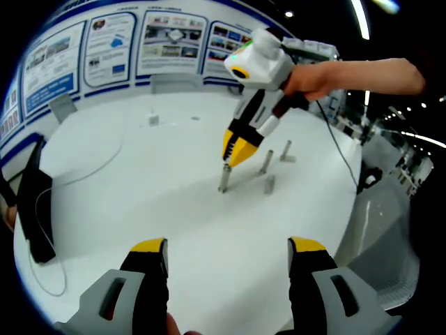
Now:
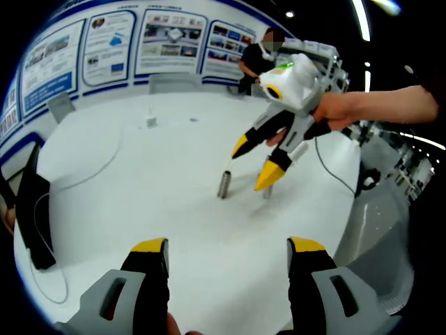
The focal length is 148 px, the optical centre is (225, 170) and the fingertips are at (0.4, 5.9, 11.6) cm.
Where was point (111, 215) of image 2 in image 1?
[112, 211]
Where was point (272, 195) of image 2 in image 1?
[273, 191]
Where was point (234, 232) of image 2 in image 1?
[235, 227]
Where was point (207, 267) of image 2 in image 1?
[208, 264]
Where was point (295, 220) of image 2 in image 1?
[297, 217]
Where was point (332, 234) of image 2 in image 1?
[333, 232]
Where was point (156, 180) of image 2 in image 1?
[157, 176]
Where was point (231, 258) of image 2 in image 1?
[232, 254]
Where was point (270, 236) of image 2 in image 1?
[272, 232]
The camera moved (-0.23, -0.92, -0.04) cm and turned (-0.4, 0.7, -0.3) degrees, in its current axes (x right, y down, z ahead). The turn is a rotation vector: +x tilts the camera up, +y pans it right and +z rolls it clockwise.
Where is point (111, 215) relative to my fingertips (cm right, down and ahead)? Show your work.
In image 1: (112, 211)
Lens distortion: too large to triangulate
Depth: about 18.5 cm
Right of the camera: about -19.1 cm
Down from the camera: about 7.5 cm
Offset = (right, down, depth) - fingertips = (-19.1, 7.5, 18.5) - (0.4, 5.9, 11.6) = (-19.5, 1.6, 6.9) cm
Would closing now pinch that exact spot? no
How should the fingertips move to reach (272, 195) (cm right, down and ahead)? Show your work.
In image 1: (273, 191)
Lens distortion: small
Without the rotation = (273, 191) rotated by (0.4, -0.7, 0.3) degrees = (271, 190)
Disparity in y = 190 - 195 = -5 px, too small to triangulate
Depth: about 30.0 cm
Right of the camera: about 10.0 cm
Down from the camera: about 5.3 cm
Offset = (right, down, depth) - fingertips = (10.0, 5.3, 30.0) - (0.4, 5.9, 11.6) = (9.6, -0.6, 18.4) cm
Would closing now pinch that exact spot? no
